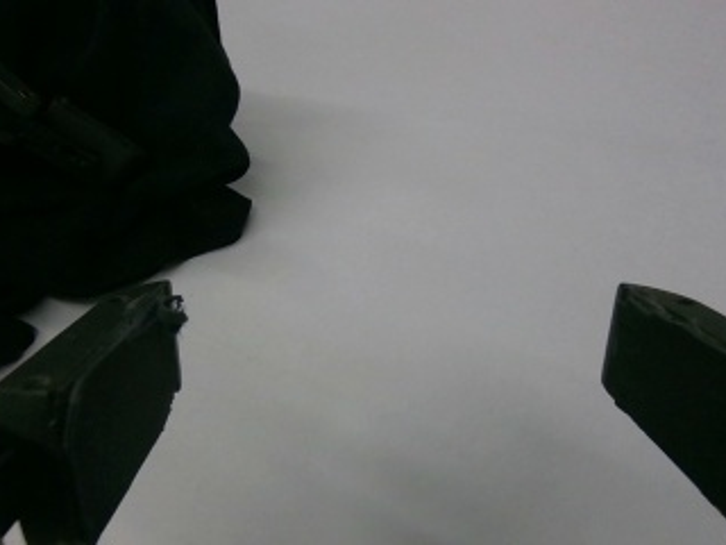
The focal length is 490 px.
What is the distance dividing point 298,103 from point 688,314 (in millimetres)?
256

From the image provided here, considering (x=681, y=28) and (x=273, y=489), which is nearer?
(x=273, y=489)

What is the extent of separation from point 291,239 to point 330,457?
0.328 feet

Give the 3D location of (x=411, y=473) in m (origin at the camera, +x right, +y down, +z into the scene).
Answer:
(0.015, 0.063, 0.155)

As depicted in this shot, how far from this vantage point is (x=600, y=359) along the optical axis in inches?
6.88

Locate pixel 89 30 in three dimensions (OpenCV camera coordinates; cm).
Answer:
(-9.5, -8.4, 16.7)

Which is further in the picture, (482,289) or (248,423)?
(482,289)

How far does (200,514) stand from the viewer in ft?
0.50

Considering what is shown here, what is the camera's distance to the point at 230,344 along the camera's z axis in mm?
191

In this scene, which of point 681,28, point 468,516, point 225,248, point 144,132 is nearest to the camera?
point 468,516

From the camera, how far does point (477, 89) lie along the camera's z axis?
286 mm

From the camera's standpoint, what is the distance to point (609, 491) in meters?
0.15

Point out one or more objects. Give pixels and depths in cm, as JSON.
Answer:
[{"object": "cloth", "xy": [96, 205], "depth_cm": 18.3}]

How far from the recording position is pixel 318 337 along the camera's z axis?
0.621 ft

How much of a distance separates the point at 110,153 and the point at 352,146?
0.12 meters

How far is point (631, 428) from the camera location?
6.27 inches

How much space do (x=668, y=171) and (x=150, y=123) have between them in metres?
0.23

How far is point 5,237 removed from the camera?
0.18 meters
